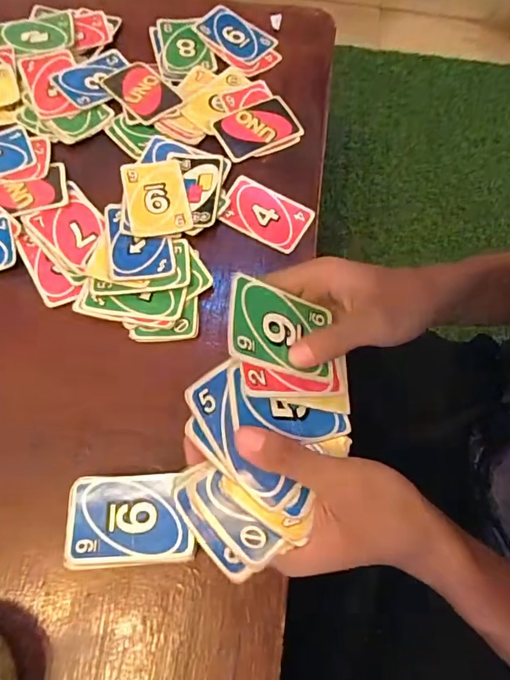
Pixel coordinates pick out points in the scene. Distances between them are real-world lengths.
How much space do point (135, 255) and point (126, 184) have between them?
0.07m

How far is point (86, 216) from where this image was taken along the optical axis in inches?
16.53

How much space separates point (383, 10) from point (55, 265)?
160.0cm

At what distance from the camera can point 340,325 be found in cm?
27.7

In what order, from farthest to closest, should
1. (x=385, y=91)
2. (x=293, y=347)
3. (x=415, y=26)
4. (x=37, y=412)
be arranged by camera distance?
1. (x=415, y=26)
2. (x=385, y=91)
3. (x=37, y=412)
4. (x=293, y=347)

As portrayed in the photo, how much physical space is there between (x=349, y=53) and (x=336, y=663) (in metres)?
1.04

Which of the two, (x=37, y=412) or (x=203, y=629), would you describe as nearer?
(x=203, y=629)

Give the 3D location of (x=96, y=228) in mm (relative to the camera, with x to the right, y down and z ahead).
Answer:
(-142, -99, 415)

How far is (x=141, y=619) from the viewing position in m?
0.30

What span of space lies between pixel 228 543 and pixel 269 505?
3.2 cm

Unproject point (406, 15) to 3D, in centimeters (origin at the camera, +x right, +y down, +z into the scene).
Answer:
(50.8, -107.3, 150.7)

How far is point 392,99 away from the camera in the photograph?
35.30 inches

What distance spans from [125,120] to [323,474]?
0.40 metres

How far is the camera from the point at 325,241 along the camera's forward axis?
780 millimetres

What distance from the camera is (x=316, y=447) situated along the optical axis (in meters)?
0.28

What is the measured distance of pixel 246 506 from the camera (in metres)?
0.23

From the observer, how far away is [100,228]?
0.41m

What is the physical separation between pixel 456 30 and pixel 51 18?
5.092 feet

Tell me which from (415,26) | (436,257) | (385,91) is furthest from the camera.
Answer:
(415,26)

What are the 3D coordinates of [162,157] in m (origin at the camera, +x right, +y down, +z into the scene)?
(-0.088, -0.176, 0.445)

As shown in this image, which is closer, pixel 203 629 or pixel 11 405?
pixel 203 629

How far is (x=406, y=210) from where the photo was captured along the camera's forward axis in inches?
31.64
